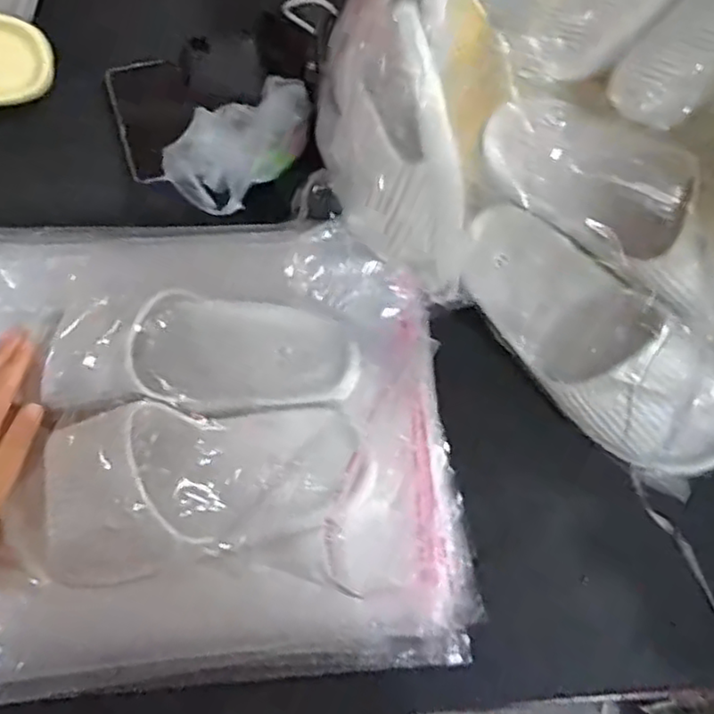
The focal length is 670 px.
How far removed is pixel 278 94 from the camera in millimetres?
621

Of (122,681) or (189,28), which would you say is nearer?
(122,681)

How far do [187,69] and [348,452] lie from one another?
0.512 meters

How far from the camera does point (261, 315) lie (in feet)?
1.678

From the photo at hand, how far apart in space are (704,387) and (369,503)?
0.806ft

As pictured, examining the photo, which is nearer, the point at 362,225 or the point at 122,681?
the point at 122,681

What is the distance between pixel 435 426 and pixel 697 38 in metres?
0.338

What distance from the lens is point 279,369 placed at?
20.10 inches

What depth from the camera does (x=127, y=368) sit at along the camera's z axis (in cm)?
45.3

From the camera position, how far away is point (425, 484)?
1.601 ft

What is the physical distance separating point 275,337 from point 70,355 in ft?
0.487

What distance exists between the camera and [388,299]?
0.557 m

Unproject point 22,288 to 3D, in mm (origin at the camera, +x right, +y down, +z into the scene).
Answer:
(-263, -54, 520)

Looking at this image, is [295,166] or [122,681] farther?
[295,166]

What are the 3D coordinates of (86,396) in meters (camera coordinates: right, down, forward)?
(-0.188, 0.027, 0.464)

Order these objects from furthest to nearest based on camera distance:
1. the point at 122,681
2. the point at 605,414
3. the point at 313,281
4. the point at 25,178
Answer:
the point at 25,178 → the point at 313,281 → the point at 605,414 → the point at 122,681

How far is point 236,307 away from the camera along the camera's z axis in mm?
510

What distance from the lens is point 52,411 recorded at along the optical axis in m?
0.481

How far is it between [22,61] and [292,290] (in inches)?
14.75

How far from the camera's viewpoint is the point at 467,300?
0.540 metres

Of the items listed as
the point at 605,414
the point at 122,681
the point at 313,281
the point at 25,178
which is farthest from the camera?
the point at 25,178

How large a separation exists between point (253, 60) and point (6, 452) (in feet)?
1.748

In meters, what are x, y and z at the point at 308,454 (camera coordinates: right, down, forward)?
(-0.035, 0.070, 0.489)
